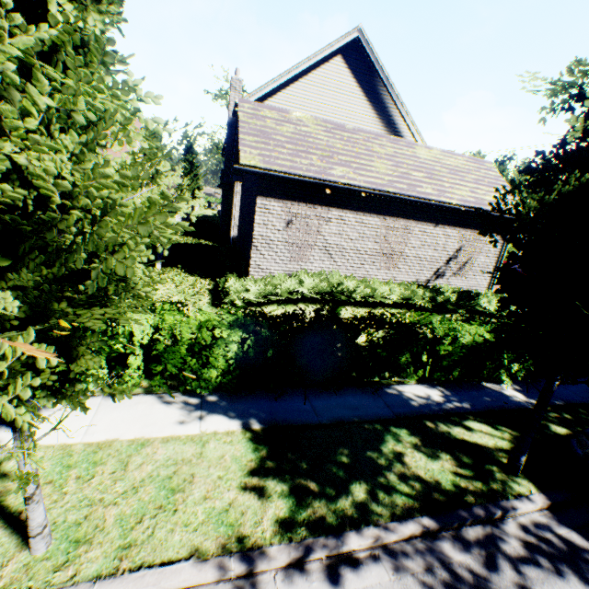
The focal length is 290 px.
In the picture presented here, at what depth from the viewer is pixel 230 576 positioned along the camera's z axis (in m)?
3.29

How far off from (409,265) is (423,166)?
392 cm

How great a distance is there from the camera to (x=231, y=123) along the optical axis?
16391 mm

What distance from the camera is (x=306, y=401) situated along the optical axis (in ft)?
20.8

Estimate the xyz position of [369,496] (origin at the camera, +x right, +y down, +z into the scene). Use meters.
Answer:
(1.12, 3.00, 4.38)

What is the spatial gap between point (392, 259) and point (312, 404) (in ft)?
21.5

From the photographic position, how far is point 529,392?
8.16m

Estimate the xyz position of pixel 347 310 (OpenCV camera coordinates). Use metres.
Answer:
(1.73, 0.53, 9.64)

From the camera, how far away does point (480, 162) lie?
13.2 m

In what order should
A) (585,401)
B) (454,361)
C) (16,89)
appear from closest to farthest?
(16,89)
(454,361)
(585,401)

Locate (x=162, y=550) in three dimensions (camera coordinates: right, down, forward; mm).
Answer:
(-1500, 2912, 3346)

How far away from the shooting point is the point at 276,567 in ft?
11.3

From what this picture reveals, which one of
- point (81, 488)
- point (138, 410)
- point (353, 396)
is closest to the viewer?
point (81, 488)

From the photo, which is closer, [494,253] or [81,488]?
[81,488]

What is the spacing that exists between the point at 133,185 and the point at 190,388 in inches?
203

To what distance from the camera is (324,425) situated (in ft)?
18.7

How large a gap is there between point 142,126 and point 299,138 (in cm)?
2333

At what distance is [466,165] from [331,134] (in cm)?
626

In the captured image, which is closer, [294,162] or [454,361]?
[454,361]

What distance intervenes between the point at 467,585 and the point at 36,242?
5804 millimetres

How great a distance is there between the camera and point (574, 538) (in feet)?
14.2

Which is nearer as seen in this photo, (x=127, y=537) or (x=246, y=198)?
(x=127, y=537)

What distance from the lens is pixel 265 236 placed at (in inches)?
364
